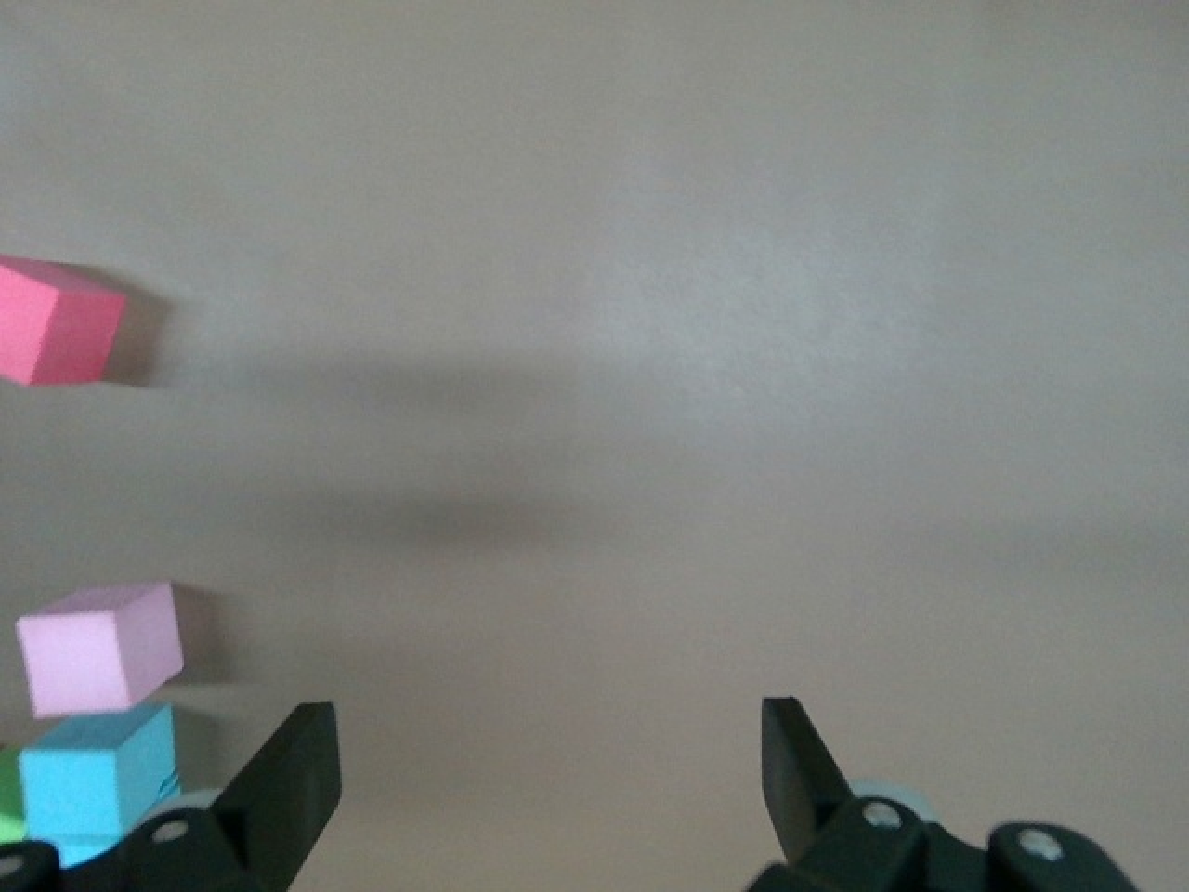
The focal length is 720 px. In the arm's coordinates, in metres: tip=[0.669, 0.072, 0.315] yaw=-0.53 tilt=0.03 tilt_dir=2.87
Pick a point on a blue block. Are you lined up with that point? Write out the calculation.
Blue block: pixel (97, 772)
Spot straight below the gripper: (593, 480)
Gap right in the picture: about -0.307 m
Gap up in the picture: about -0.169 m
Picture right, in the arm's axes = (cos(yaw), sin(yaw)) = (cos(-0.53), sin(-0.53)) = (0.863, -0.506)
Picture up, in the arm's axes = (-sin(yaw), cos(yaw)) = (0.506, 0.863)
Move = gap right * picture right + gap up * picture up = -0.307 * (0.863, -0.506) + (-0.169) * (0.506, 0.863) = (-0.350, 0.009) m
Target = tip + move = (0.669, 0.072) + (-0.350, 0.009) = (0.319, 0.081) m
Distance to move = sqrt((-0.350)^2 + 0.009^2) = 0.350 m
Lined up (within 0.02 m)? 0.350 >= 0.02, so no
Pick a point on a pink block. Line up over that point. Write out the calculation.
Pink block: pixel (101, 649)
Spot straight below the gripper: (593, 480)
Gap right in the picture: about -0.298 m
Gap up in the picture: about -0.091 m
Picture right, in the arm's axes = (cos(yaw), sin(yaw)) = (cos(-0.53), sin(-0.53)) = (0.863, -0.506)
Picture up, in the arm's axes = (-sin(yaw), cos(yaw)) = (0.506, 0.863)
Move = gap right * picture right + gap up * picture up = -0.298 * (0.863, -0.506) + (-0.091) * (0.506, 0.863) = (-0.303, 0.072) m
Target = tip + move = (0.669, 0.072) + (-0.303, 0.072) = (0.366, 0.144) m
Distance to move = sqrt((-0.303)^2 + 0.072^2) = 0.311 m
Lined up before the move (within 0.02 m)? 0.311 >= 0.02, so no
